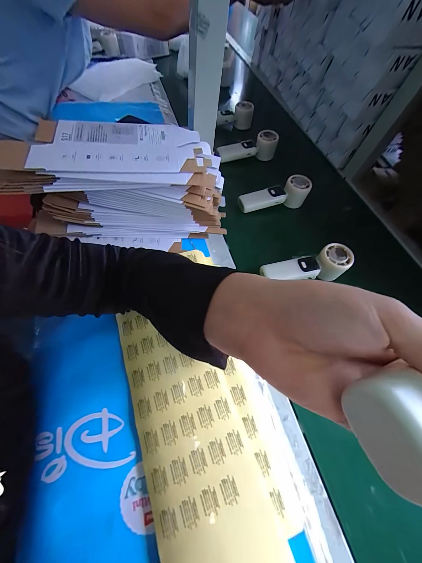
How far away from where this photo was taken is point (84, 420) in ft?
0.878

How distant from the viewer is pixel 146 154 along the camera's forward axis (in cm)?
31.7

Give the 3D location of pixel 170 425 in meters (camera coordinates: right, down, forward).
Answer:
(-0.049, 0.174, 0.260)

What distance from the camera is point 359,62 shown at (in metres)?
0.482

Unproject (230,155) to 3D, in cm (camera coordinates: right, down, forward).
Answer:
(5.4, -34.3, 58.6)

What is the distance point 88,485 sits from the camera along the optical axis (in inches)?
9.52

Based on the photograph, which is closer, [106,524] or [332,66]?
[106,524]

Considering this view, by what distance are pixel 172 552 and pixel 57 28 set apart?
99.1cm

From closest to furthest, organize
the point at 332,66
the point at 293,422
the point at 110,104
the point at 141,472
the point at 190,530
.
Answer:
the point at 190,530
the point at 141,472
the point at 293,422
the point at 332,66
the point at 110,104

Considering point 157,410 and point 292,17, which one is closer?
point 157,410

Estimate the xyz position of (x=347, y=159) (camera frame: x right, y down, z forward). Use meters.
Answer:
(0.382, -0.339, 0.600)

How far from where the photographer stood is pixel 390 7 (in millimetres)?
380

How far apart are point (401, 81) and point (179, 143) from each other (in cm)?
50.2

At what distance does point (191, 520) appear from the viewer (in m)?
0.222

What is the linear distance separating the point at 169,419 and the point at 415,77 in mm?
765

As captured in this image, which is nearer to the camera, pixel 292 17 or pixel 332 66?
pixel 332 66

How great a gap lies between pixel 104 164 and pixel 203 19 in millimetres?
211

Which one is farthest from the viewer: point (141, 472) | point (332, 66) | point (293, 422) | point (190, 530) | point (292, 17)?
point (292, 17)

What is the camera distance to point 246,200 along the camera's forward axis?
48.9 centimetres

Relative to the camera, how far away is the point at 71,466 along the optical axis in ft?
0.806

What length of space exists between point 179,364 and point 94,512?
174mm

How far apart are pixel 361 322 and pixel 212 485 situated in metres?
0.257

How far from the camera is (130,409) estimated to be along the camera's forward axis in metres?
0.278
